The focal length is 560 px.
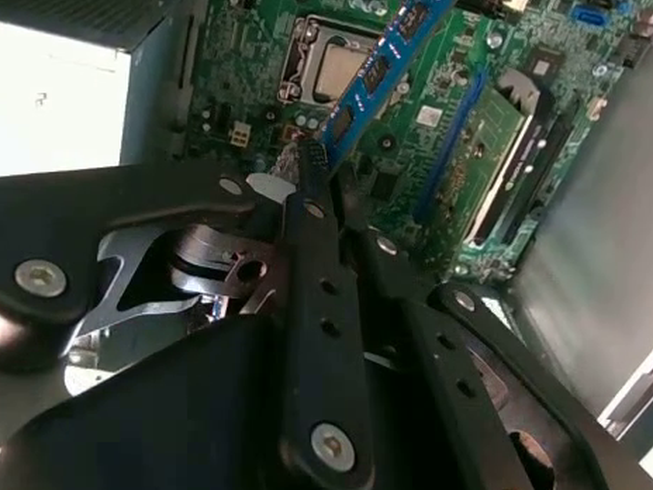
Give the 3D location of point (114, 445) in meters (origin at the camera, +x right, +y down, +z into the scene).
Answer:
(-0.024, 0.022, 0.061)

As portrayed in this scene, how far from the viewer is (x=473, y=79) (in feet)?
1.090

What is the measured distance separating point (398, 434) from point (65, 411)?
0.047m

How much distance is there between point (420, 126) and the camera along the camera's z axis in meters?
0.349

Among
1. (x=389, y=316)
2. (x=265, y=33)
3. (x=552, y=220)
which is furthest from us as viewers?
(x=552, y=220)

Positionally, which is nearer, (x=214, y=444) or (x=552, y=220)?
(x=214, y=444)

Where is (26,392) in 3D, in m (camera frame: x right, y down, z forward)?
(-0.039, 0.019, 0.069)

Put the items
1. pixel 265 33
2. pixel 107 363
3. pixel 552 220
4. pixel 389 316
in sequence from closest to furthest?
1. pixel 389 316
2. pixel 107 363
3. pixel 265 33
4. pixel 552 220

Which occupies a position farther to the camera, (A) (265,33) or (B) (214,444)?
(A) (265,33)

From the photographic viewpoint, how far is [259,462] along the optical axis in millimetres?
68

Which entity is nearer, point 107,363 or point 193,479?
point 193,479

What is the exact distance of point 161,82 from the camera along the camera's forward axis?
263 mm

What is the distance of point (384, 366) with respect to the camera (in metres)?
0.098

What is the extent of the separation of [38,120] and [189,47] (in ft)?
0.487

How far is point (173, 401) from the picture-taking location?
0.230ft

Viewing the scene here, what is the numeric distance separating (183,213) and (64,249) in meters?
0.027

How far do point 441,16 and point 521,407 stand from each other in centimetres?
9.7

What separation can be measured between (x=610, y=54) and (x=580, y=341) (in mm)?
167

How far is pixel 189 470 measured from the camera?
0.063 m

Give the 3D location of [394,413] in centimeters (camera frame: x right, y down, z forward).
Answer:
(1.0, 2.5, 8.8)

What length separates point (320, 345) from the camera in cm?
8.2

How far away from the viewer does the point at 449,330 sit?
0.342 feet

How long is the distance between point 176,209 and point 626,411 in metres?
0.249
